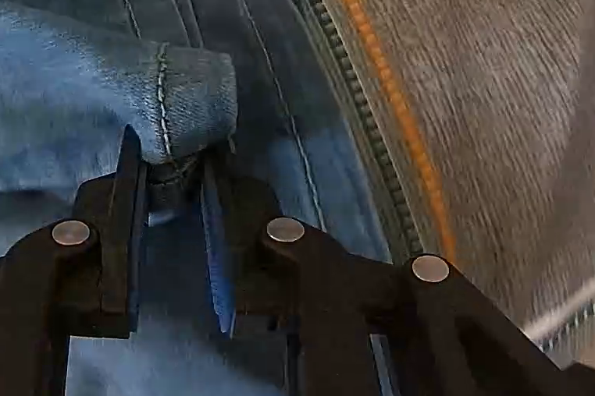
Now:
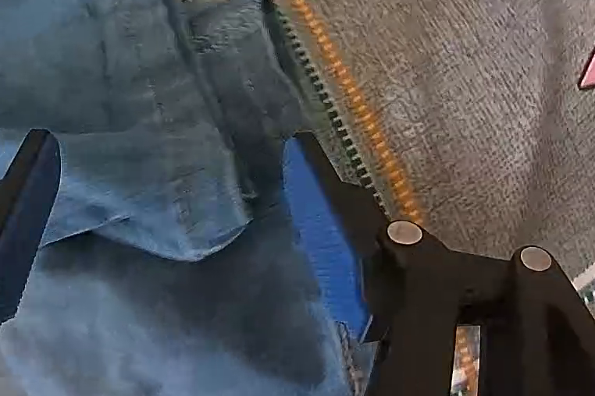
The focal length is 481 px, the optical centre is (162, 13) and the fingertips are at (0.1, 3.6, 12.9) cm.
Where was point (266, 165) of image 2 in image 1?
[262, 113]
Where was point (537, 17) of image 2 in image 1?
out of view
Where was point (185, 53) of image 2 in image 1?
out of view
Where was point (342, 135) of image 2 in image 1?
[350, 80]
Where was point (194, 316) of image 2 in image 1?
[149, 297]
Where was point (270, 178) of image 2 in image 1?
[267, 129]
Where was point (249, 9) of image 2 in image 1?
out of view
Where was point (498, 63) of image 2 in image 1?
[533, 16]
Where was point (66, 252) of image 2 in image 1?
[14, 206]
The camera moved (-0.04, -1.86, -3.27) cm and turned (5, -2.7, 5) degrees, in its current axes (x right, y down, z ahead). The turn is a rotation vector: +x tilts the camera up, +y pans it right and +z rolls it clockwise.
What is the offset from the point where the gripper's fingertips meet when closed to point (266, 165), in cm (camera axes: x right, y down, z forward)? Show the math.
Match in image 1: (262, 113)
Lens distortion: too large to triangulate
Depth by eye ≈ 16.5 cm
Right of the camera ≈ 3.8 cm
Down from the camera ≈ 5.5 cm
From the fingertips = (right, down, depth) - fingertips = (3.8, 5.5, 16.5) - (0.1, 3.6, 12.9) = (3.7, 1.9, 3.6) cm
Between the fingers? no
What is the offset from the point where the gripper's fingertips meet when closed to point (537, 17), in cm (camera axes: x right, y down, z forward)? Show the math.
Match in image 1: out of view, so can't triangulate
Depth by eye ≈ 14.6 cm
Right of the camera ≈ 14.7 cm
Down from the camera ≈ 0.2 cm
From the fingertips = (right, down, depth) - fingertips = (14.7, 0.2, 14.6) - (0.1, 3.6, 12.9) = (14.6, -3.4, 1.7) cm
Between the fingers? no
